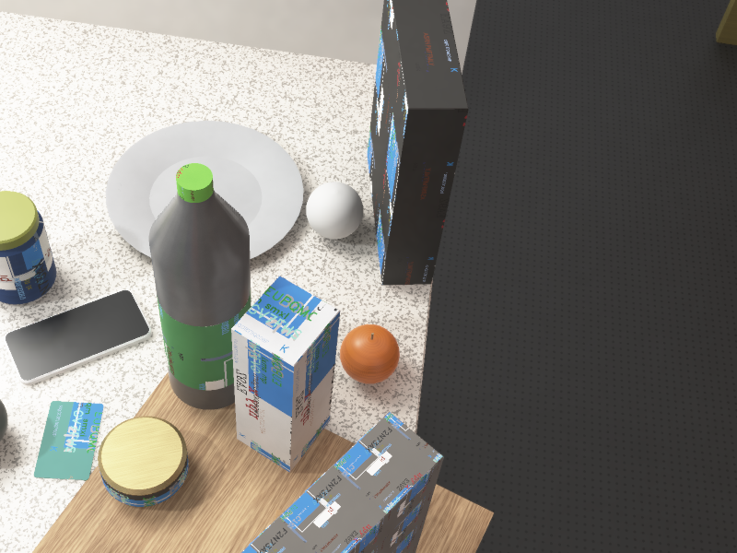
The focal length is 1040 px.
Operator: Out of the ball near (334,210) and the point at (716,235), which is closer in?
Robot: The ball near (334,210).
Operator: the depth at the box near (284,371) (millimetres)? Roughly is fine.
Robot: 894mm.
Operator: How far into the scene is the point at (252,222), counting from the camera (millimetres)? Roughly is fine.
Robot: 1223mm.
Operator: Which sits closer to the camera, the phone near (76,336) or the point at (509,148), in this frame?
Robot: The phone near (76,336).
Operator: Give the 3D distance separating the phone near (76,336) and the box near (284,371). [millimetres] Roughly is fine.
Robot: 320mm.
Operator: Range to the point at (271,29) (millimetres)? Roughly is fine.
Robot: 1384mm.
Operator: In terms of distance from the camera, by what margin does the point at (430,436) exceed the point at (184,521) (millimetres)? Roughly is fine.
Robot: 1032mm.
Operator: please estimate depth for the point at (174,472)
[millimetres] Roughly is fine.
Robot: 992mm.
